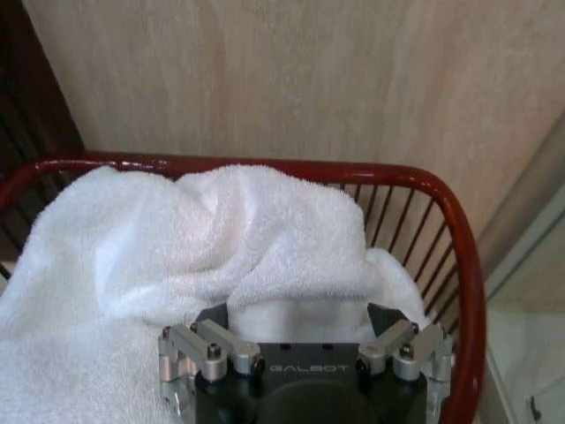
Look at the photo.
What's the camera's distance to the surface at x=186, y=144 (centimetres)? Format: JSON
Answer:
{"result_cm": 32.0}
